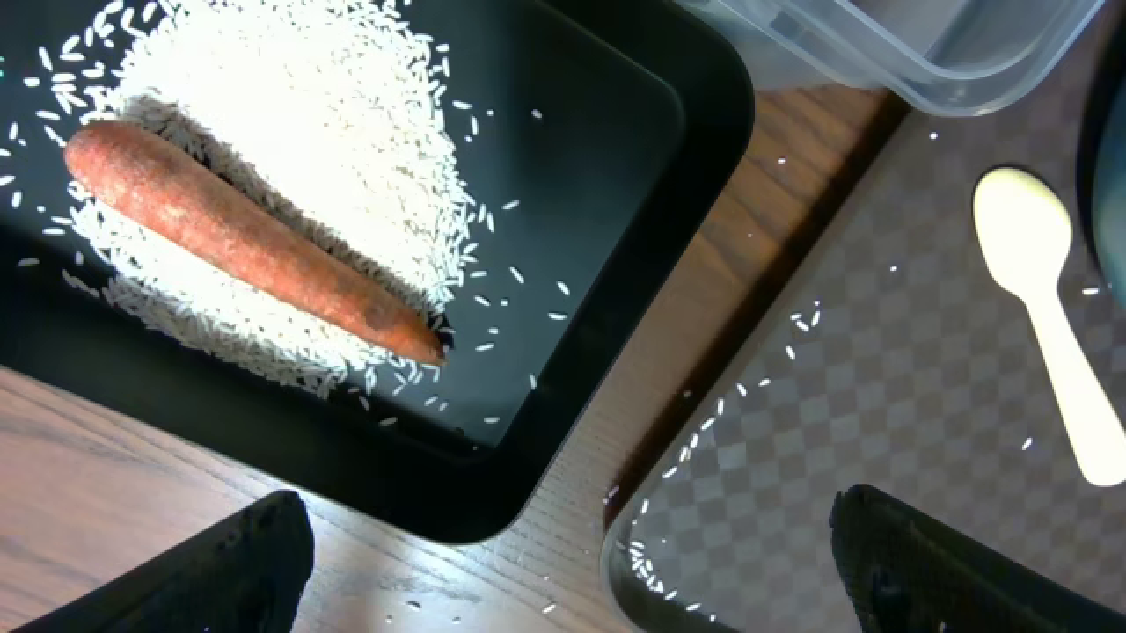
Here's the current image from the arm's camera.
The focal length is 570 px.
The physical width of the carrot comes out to 1 in.
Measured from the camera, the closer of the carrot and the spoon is the carrot.
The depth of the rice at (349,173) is 8 in.
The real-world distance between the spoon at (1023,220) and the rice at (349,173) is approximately 10 in.
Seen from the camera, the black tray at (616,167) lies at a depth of 8 in.
